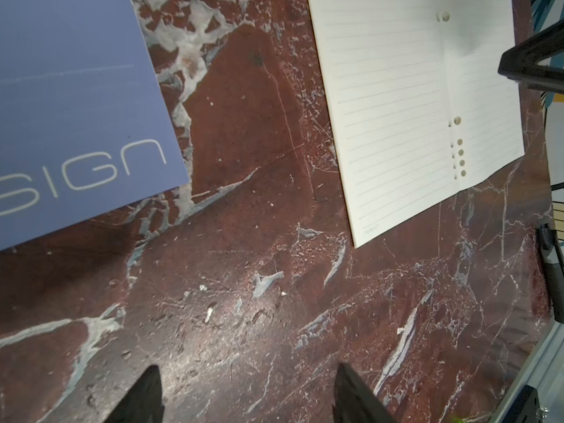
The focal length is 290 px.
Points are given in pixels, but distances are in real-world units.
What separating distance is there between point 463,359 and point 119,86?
1.277 feet

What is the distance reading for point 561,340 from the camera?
488 mm

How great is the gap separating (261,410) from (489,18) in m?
0.41

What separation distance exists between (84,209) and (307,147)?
0.14 meters

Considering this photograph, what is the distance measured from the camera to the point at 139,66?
0.13 meters

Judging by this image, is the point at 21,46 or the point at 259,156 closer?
the point at 21,46

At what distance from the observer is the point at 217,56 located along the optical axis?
157 mm

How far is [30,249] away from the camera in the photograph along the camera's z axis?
11.2cm

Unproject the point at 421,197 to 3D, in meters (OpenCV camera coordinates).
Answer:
(0.121, -0.012, 0.271)

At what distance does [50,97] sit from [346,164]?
18.0 centimetres

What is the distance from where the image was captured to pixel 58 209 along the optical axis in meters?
0.11

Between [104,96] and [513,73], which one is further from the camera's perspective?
[513,73]

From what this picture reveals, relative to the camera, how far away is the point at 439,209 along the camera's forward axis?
0.29 m

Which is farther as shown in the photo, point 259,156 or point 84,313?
point 259,156

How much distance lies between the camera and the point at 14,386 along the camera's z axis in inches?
4.25

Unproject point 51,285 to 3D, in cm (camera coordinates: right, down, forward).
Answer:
(-10.3, 3.1, 11.5)

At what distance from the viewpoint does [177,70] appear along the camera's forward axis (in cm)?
14.4

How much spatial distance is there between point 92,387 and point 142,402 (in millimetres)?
81

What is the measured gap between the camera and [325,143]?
205 mm

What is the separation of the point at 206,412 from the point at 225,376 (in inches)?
0.82

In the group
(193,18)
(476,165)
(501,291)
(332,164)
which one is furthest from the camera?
(501,291)

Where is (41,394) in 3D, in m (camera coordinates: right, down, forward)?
(-0.107, 0.076, 0.114)

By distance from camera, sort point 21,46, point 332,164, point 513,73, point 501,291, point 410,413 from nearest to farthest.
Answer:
point 21,46
point 332,164
point 513,73
point 410,413
point 501,291
